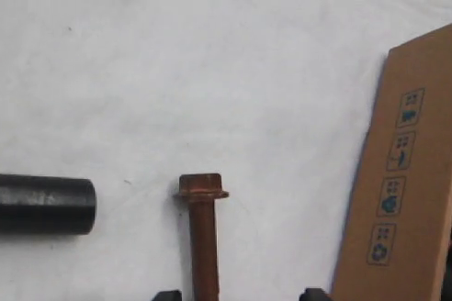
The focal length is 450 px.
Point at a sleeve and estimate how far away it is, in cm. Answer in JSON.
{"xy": [28, 204], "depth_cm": 13.0}
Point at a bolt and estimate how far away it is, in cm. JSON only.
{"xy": [204, 274], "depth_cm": 16.2}
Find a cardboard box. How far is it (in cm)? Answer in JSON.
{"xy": [412, 211], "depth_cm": 18.6}
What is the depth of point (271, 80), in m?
0.195
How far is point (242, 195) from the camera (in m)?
0.183
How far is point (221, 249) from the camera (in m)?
0.176
